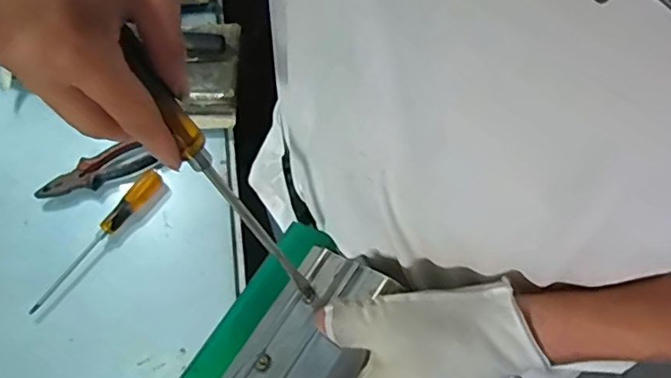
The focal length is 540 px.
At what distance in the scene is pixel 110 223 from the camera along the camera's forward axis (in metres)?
0.727

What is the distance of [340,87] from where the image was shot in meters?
0.304

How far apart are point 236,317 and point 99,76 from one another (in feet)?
0.808

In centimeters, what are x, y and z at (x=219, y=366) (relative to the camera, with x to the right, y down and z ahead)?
(-8.7, 13.1, 40.0)

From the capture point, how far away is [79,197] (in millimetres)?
756

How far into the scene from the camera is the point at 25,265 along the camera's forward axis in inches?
28.24

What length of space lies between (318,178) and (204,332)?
0.410 metres

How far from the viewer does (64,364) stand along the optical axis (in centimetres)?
67.9

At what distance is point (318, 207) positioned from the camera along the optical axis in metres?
0.406

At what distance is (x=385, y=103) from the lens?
27.9cm

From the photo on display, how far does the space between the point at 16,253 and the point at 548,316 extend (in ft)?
2.279

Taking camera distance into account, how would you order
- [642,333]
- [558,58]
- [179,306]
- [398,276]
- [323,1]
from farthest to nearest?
[179,306]
[398,276]
[642,333]
[323,1]
[558,58]

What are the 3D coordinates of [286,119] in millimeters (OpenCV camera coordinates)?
(-36, -50, 387)

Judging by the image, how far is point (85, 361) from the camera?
0.683 metres

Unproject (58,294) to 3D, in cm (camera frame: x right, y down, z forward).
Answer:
(-37.4, 14.2, 70.8)

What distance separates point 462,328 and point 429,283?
0.142ft

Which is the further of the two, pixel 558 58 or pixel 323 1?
pixel 323 1

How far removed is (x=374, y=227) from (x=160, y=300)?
470 mm

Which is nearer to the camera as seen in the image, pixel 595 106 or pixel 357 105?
pixel 595 106

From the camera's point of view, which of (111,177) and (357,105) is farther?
(111,177)

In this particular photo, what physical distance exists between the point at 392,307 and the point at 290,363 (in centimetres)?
8.5

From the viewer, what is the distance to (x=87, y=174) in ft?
2.462

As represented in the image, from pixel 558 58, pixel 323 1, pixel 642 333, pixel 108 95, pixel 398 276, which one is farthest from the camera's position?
pixel 398 276
